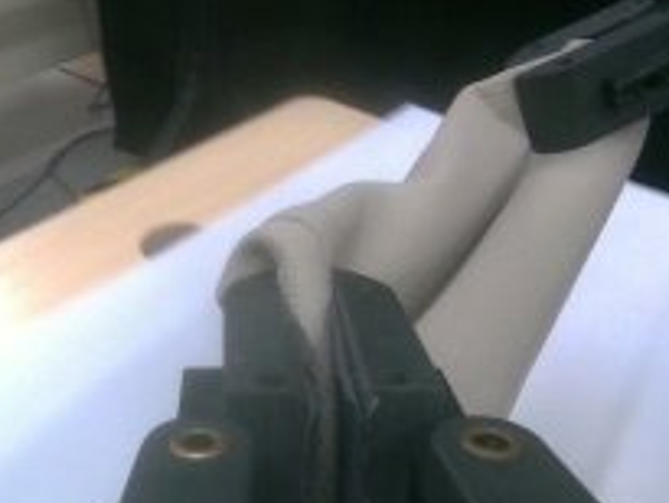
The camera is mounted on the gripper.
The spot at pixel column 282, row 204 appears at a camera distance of 0.460 metres.
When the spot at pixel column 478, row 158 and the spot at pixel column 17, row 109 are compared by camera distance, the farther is the spot at pixel column 17, row 109.
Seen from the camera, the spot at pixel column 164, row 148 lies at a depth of 1.566 metres.
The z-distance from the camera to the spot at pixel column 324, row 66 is 1.466 metres.
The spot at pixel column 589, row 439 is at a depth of 0.329 metres.
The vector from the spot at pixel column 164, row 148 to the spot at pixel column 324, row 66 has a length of 0.398 metres.
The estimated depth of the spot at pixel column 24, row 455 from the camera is 0.278 metres.
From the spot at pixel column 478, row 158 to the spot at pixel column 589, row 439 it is 0.207 metres.
